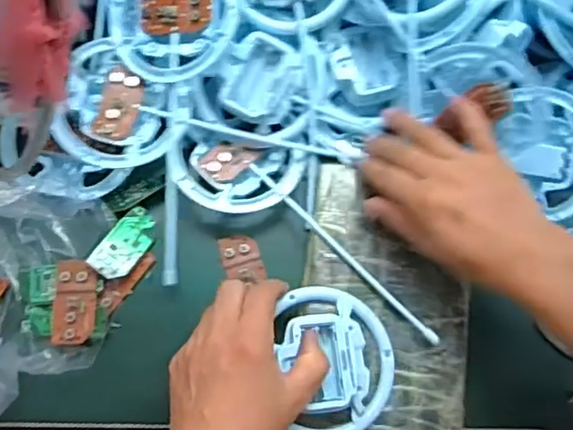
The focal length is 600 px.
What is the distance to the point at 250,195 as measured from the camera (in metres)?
0.463

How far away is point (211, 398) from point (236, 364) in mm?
26

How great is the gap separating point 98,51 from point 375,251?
26.9cm

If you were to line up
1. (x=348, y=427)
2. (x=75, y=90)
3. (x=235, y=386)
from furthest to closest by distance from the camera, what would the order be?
(x=75, y=90), (x=348, y=427), (x=235, y=386)

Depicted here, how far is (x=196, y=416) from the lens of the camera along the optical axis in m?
0.366

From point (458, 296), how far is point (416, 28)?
203 mm

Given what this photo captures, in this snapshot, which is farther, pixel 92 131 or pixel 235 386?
pixel 92 131

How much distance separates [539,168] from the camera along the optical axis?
483 mm

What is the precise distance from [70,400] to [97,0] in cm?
31.0

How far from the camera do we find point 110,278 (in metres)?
0.443

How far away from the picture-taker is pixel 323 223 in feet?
1.507

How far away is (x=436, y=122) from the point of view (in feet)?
1.530

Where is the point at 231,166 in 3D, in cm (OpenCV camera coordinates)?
(-4.3, -3.8, 46.9)

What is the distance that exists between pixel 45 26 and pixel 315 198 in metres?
0.277

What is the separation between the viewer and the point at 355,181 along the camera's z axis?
0.470 m

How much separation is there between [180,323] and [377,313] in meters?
0.153

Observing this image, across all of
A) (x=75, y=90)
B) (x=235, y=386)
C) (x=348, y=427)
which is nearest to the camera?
(x=235, y=386)

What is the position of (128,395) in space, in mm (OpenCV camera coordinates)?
(-118, 135, 446)

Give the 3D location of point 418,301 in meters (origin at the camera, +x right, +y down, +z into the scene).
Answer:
(0.099, 0.065, 0.452)

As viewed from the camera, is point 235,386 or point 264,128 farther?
point 264,128

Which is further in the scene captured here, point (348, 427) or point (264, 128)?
point (264, 128)

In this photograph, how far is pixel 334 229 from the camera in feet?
1.500

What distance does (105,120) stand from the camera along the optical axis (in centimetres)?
45.3
